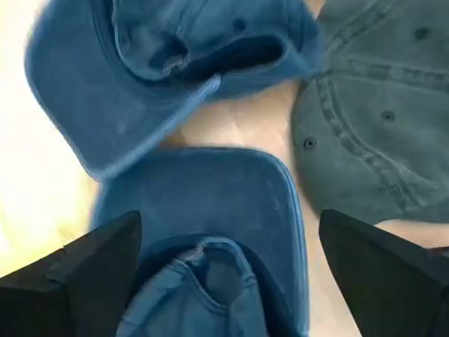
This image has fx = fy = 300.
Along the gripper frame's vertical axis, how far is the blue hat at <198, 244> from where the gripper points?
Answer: down by 8.3 cm
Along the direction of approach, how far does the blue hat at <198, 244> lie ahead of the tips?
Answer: about 10.7 cm
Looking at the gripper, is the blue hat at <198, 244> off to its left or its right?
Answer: left
